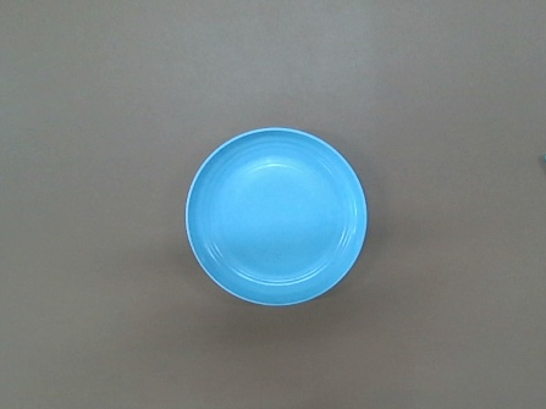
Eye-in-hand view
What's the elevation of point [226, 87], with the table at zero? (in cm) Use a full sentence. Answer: Relative to the table, the height of point [226, 87] is 0.0 cm.
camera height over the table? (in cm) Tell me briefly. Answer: The camera is 53.3 cm above the table.
